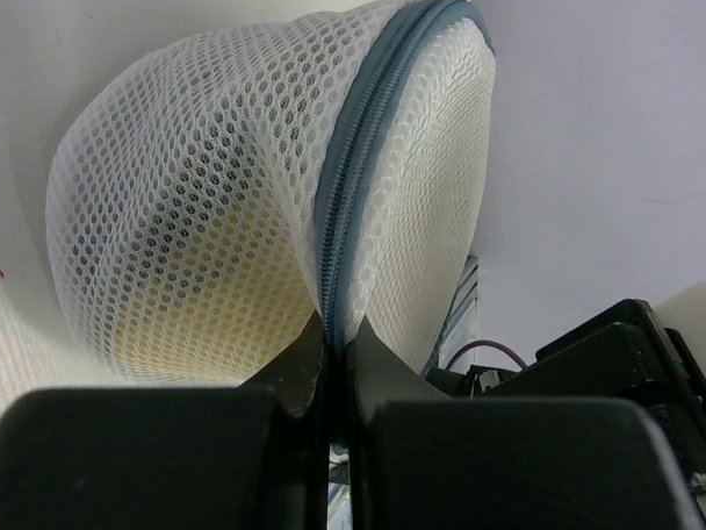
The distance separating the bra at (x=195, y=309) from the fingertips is 4.4 centimetres.
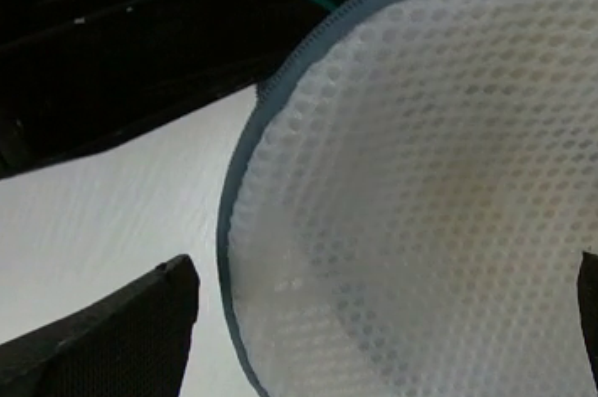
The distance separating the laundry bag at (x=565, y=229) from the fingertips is 4.3 centimetres.
